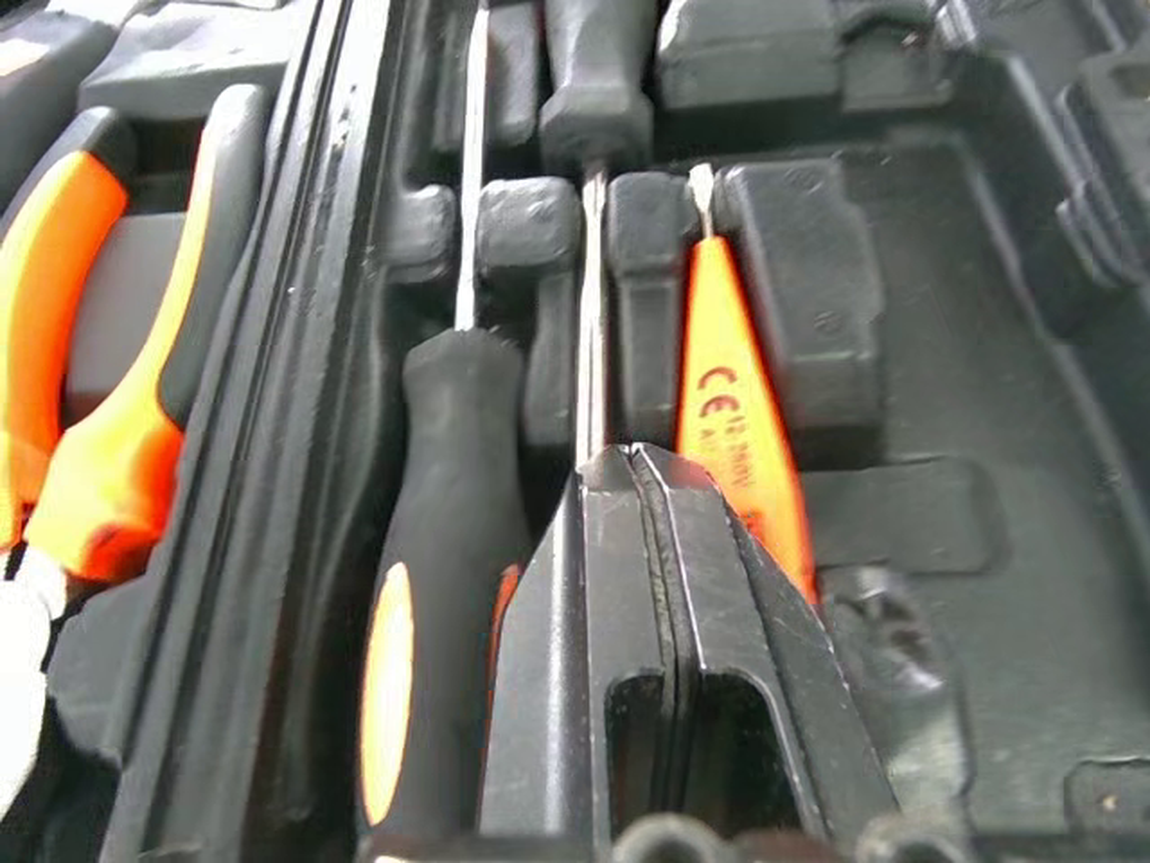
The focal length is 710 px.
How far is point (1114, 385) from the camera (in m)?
0.108
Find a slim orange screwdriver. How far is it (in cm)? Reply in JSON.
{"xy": [732, 432], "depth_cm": 10.4}
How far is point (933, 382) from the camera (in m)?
0.121
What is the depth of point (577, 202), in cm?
12.7
